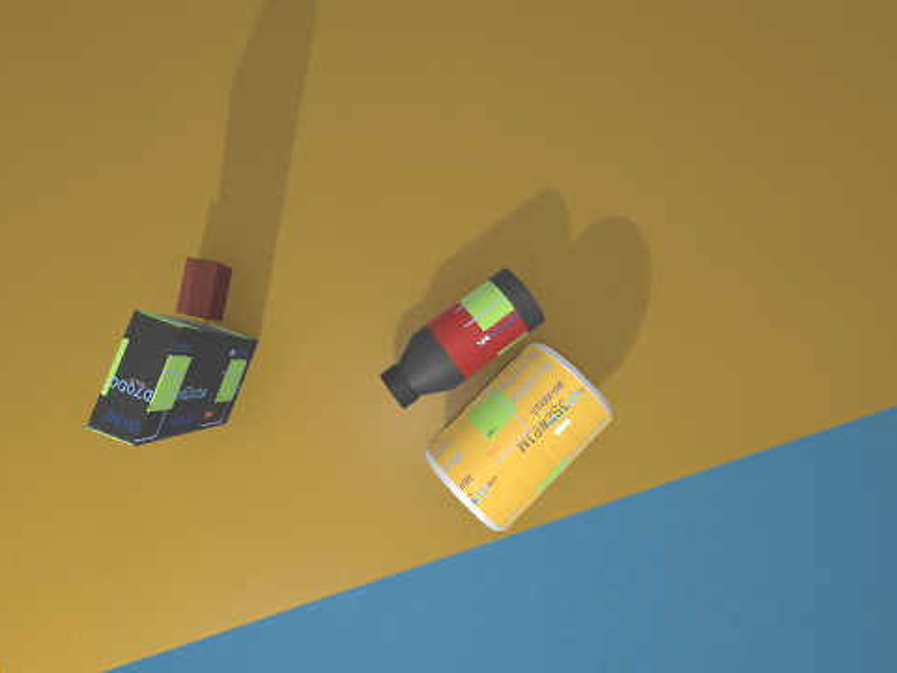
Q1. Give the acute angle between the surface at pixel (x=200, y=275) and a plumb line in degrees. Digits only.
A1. 90

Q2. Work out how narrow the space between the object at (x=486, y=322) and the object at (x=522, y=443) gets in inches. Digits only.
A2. 0.3

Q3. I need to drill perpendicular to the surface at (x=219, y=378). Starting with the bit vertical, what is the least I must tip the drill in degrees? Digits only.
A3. 90

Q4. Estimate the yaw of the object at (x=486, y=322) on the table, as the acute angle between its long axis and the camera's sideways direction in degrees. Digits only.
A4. 36

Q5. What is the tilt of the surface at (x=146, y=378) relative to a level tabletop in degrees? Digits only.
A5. 0

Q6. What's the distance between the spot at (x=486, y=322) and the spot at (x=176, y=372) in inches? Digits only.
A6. 7.7

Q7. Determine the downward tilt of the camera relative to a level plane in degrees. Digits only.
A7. 86

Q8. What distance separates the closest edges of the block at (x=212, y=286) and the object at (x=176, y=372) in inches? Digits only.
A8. 0.2

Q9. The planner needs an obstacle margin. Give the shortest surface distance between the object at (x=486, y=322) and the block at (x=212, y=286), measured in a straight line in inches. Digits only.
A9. 5.1

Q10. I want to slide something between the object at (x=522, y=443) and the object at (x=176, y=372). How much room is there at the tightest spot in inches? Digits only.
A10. 5.7

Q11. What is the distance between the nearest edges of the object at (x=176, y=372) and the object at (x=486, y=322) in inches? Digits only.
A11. 3.8

